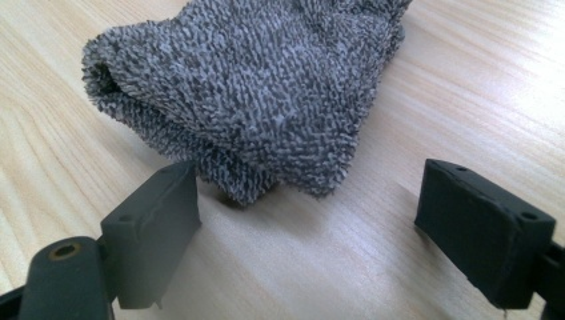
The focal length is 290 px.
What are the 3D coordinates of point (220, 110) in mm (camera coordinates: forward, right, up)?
(79, -17, 13)

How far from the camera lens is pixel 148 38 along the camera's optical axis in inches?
3.28

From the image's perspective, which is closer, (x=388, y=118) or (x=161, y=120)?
(x=161, y=120)

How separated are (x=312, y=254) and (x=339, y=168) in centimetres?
3.5

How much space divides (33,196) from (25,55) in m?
0.084

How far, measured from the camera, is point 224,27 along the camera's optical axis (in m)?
0.091

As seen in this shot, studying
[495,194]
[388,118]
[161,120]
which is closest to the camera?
[495,194]

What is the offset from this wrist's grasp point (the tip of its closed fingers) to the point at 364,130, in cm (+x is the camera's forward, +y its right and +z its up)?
(0.9, 2.6, 1.9)

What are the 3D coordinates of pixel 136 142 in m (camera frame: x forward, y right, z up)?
(0.119, -0.060, 0.007)

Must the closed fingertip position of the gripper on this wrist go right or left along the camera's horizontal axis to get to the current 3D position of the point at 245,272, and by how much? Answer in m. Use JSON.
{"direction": "left", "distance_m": 0.021}

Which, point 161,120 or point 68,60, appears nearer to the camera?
point 161,120

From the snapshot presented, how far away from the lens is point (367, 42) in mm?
98

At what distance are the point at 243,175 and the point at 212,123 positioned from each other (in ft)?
0.060

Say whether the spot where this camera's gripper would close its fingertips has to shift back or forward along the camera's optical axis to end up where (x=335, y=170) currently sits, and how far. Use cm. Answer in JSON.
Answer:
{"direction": "back", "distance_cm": 3.4}

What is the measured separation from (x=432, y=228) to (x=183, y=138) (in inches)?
3.15

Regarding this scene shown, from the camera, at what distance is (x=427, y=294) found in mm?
91

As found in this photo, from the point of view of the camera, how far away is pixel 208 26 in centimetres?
9.0

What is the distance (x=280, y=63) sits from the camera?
0.290 feet

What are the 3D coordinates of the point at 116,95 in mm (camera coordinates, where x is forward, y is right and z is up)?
(89, -51, 20)

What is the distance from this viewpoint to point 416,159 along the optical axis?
11.4cm

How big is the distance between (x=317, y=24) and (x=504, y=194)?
0.249 ft

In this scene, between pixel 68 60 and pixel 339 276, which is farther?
pixel 68 60

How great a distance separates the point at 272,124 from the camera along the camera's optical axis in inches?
3.04

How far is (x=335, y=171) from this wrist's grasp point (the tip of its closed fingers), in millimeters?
35

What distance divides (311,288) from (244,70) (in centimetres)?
7.1

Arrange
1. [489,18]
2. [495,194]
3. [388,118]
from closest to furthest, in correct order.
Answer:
[495,194], [388,118], [489,18]

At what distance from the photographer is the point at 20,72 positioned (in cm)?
14.0
